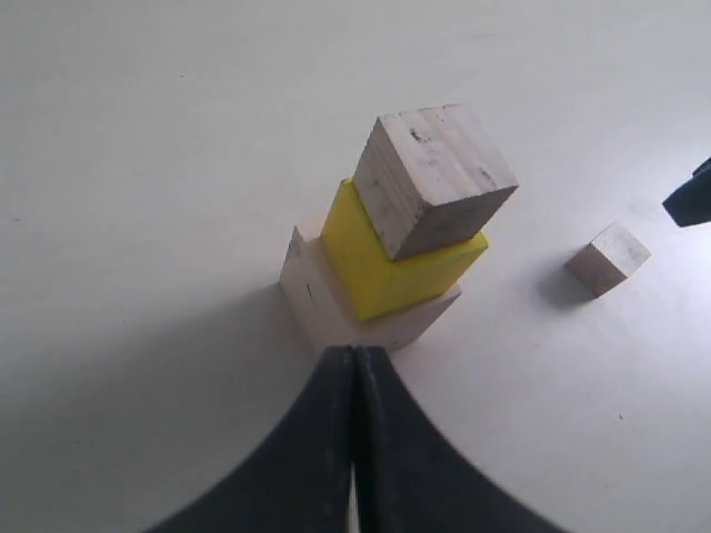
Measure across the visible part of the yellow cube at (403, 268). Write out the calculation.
Actual size ≈ 7.9 cm
Opposite edges: (321, 235), (449, 287)
Size in the image = √((449 − 321)² + (287 − 235)²) = 138 px
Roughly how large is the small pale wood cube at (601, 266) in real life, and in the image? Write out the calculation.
Actual size ≈ 5.5 cm
Opposite edges: (584, 284), (632, 236)
Size in the image = √((632 − 584)² + (284 − 236)²) = 68 px
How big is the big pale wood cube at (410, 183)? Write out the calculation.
Actual size ≈ 6.6 cm
Opposite edges: (365, 207), (492, 143)
Size in the image = √((492 − 365)² + (207 − 143)²) = 142 px
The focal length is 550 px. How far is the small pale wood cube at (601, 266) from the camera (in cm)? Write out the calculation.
Depth = focal length × actual size ÷ size in the image = 550 × 5.5 ÷ 68 = 44.5 cm
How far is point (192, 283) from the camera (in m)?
0.384
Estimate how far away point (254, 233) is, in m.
0.417
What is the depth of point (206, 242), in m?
0.404
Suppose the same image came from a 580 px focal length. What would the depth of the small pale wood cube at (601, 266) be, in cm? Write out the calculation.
Depth = focal length × actual size ÷ size in the image = 580 × 5.5 ÷ 68 = 46.9 cm
